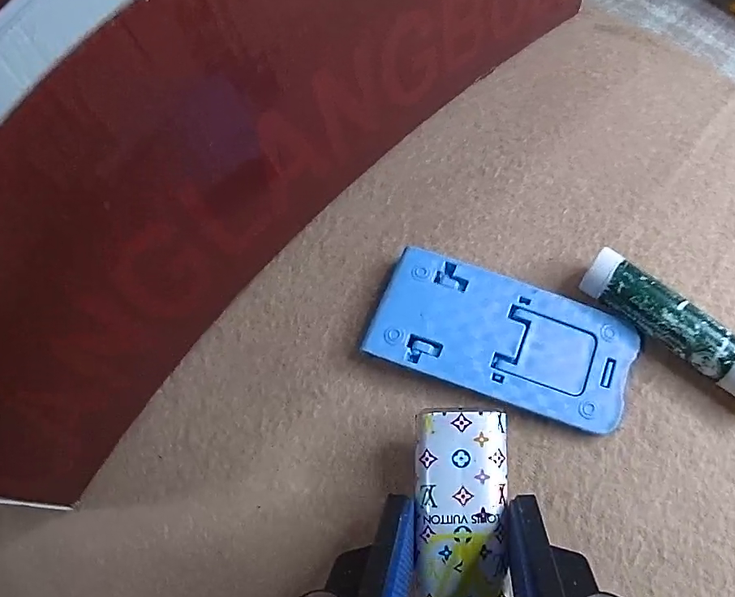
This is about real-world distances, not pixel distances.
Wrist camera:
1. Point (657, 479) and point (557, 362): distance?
4.5 centimetres.
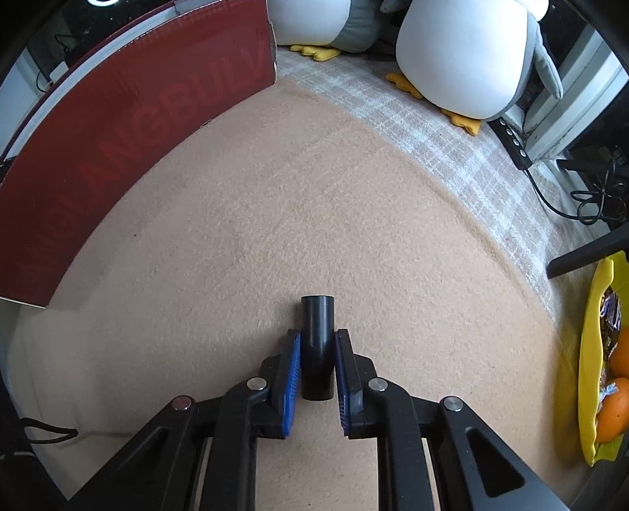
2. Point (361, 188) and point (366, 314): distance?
7.9 centimetres.
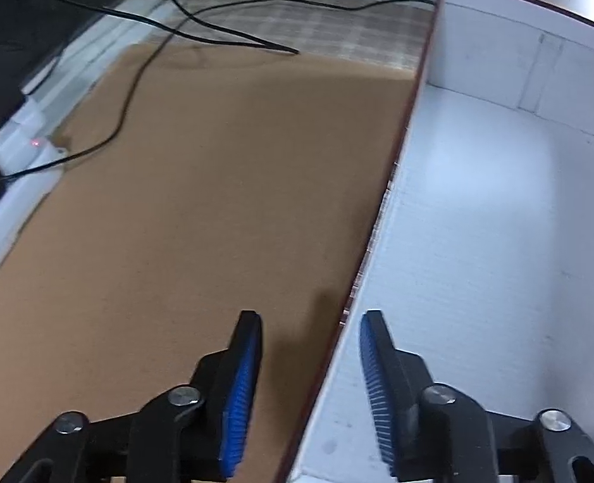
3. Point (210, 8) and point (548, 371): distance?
47.8 centimetres.
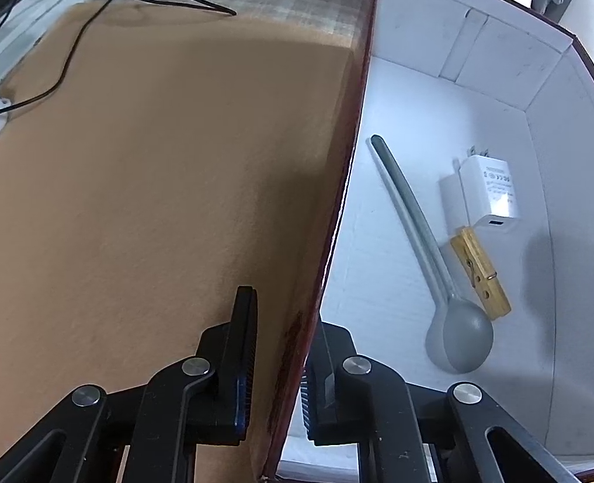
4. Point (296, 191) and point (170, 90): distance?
12.6 centimetres.
